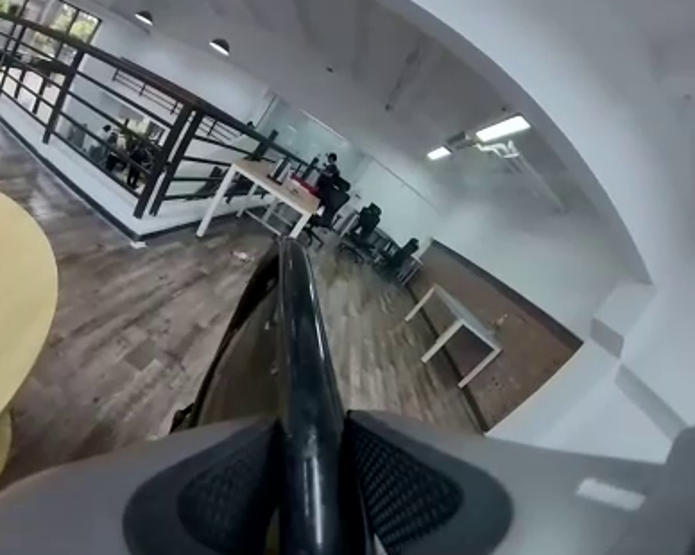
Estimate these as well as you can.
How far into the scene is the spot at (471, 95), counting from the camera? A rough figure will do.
It's about 368 centimetres away.

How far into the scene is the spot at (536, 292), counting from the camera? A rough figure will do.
It's about 316 centimetres away.

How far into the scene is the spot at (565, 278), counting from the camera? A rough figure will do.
It's about 287 centimetres away.

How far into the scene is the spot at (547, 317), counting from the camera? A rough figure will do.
It's about 282 centimetres away.

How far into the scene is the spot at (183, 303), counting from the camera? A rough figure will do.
It's about 138 centimetres away.

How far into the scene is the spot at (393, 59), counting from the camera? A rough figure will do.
It's about 400 centimetres away.

